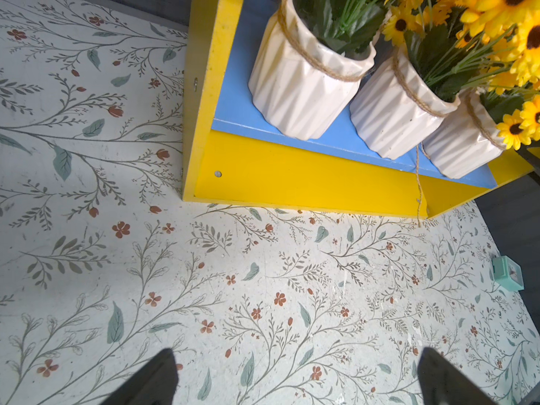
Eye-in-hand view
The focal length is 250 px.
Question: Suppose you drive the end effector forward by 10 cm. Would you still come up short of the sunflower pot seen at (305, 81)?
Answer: yes

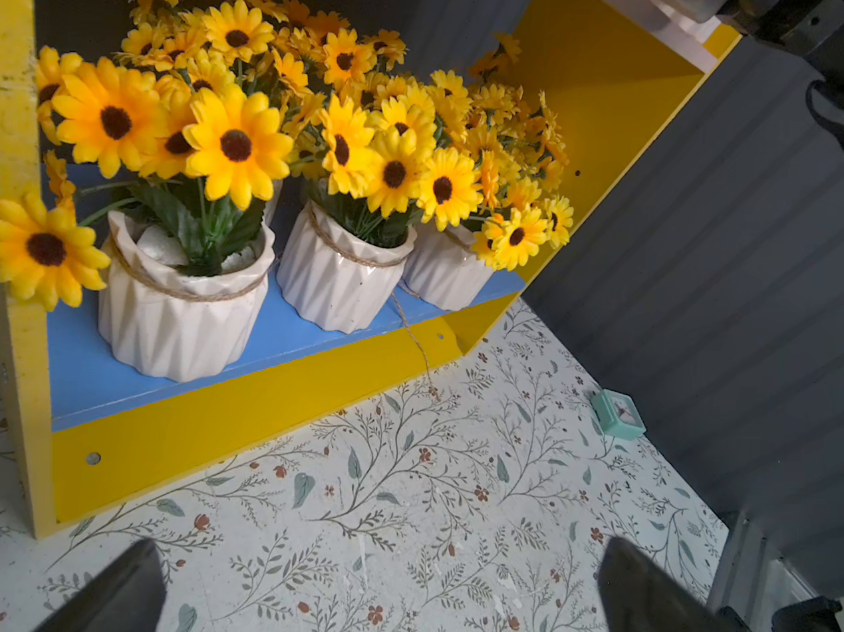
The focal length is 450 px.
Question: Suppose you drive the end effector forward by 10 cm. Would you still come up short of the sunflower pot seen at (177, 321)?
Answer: yes

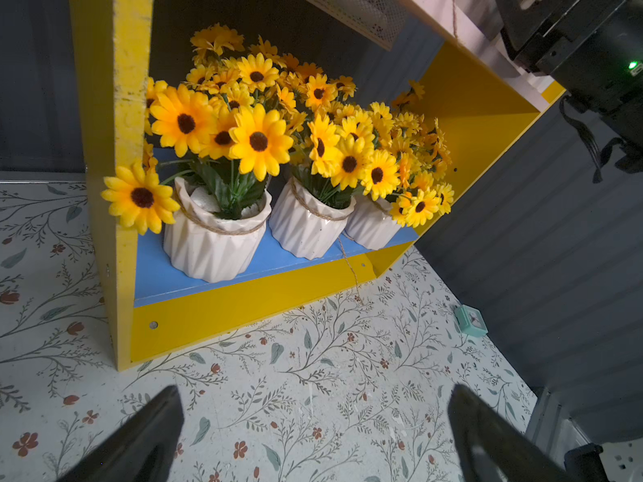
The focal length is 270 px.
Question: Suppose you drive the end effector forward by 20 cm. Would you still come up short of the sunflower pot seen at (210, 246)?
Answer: no

